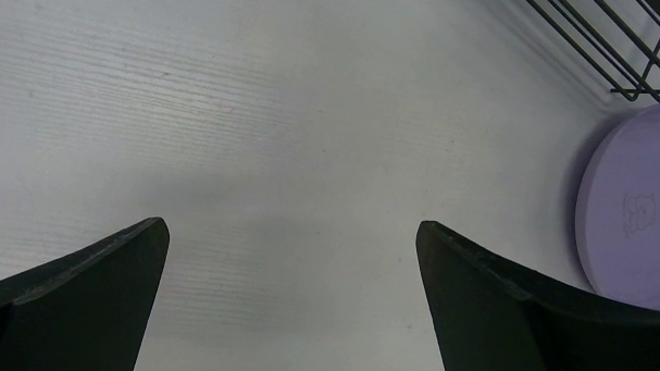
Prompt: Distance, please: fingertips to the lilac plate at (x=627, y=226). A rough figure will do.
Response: 380 millimetres

